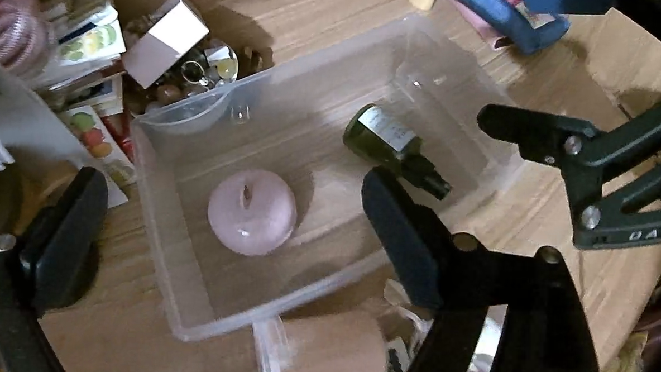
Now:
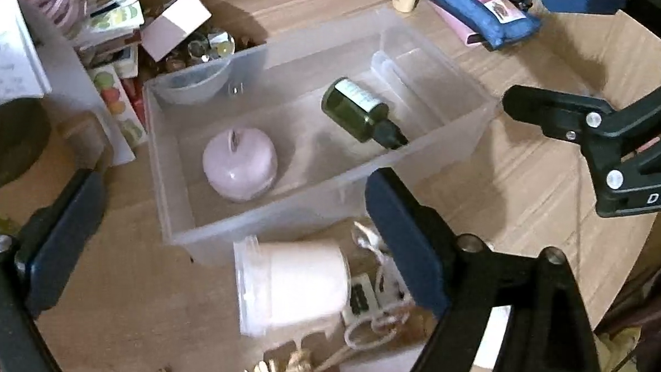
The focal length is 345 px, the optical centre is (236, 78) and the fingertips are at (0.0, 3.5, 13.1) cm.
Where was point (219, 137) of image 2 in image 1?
[227, 184]
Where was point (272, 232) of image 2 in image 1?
[297, 305]
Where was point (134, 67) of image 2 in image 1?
[117, 103]
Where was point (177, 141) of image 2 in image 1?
[175, 178]
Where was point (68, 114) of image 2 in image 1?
[43, 167]
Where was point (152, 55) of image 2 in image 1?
[139, 81]
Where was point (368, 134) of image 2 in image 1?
[400, 173]
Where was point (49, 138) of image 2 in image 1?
[23, 199]
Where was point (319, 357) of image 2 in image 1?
out of view
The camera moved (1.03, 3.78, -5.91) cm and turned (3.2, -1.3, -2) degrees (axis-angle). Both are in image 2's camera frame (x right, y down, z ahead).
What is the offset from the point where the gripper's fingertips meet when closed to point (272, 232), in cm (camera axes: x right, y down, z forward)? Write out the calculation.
In image 1: (297, 305)
Lens distortion: too large to triangulate
Depth ~ 22.1 cm
Right of the camera ~ 2.5 cm
Down from the camera ~ 10.6 cm
Offset = (right, down, depth) - fingertips = (2.5, 10.6, 22.1) - (0.0, 3.5, 13.1) = (2.5, 7.1, 9.0) cm
Between the fingers? no
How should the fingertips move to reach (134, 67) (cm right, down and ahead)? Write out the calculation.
In image 1: (117, 103)
Lens distortion: small
Corrected for the turn = (117, 103) rotated by (-3.2, 1.3, 2) degrees = (124, 118)
Parallax in y = 118 - 67 = 51 px
Pixels from centre = 118 - 78 = 40 px
Depth = (focal length * move down - pixels from centre * move ahead) / parallax = (345 * 3.78 - 40 * (-5.91)) / 51 = (1304.1 - (-236.4)) / 51 = 1540.5 / 51 = 30.2 cm
Right of the camera ~ -9.2 cm
Down from the camera ~ -0.9 cm
Offset = (right, down, depth) - fingertips = (-9.2, -0.9, 30.2) - (0.0, 3.5, 13.1) = (-9.2, -4.4, 17.1) cm
Between the fingers? no
